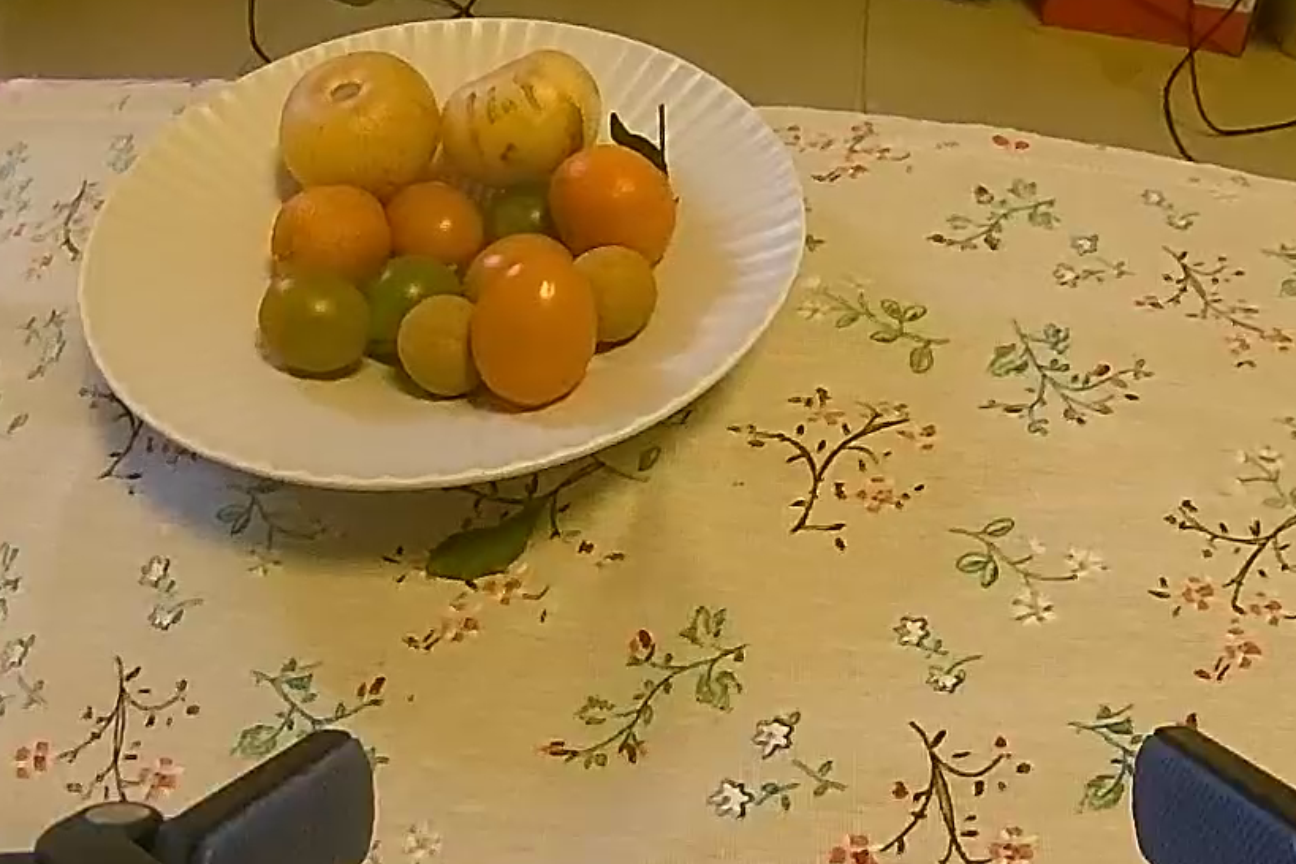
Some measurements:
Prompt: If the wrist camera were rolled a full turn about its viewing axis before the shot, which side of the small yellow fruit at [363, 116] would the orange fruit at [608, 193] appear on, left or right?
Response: Right

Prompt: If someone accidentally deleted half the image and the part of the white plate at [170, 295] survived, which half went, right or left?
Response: Right

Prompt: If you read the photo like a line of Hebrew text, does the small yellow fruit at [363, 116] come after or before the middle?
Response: After

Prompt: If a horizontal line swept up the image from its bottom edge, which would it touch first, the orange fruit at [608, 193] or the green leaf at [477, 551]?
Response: The green leaf

